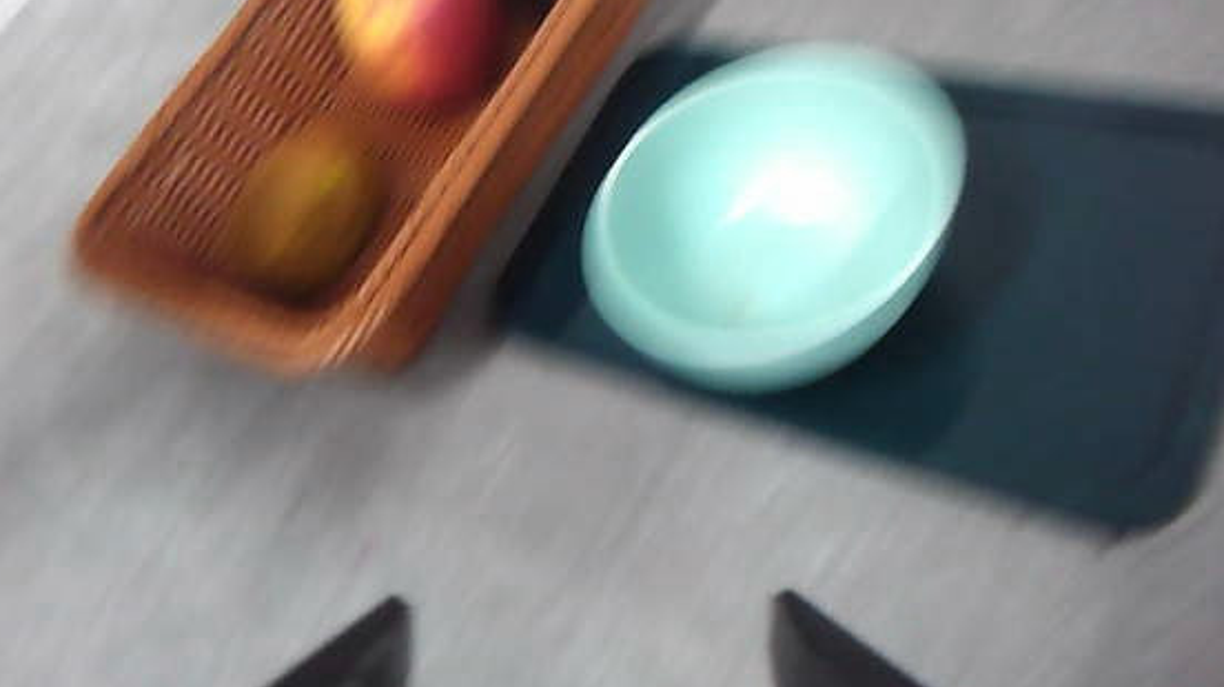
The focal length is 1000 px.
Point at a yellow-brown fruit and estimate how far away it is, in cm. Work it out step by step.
Position in the image: (309, 207)
Edges: (252, 280), (356, 145)
Size in the image = sqrt((356 - 252)^2 + (280 - 145)^2) = 170 px
Physical size ≈ 7.6 cm
Distance = focal length * physical size / size in the image = 1000 * 7.6 / 170 = 44.7 cm
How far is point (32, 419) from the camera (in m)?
0.502
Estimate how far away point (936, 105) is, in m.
0.402
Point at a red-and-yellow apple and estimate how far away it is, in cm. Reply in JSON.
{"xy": [420, 7], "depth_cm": 43.7}
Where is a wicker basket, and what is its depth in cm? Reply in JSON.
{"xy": [280, 69], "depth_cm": 50.9}
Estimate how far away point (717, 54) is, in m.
0.458
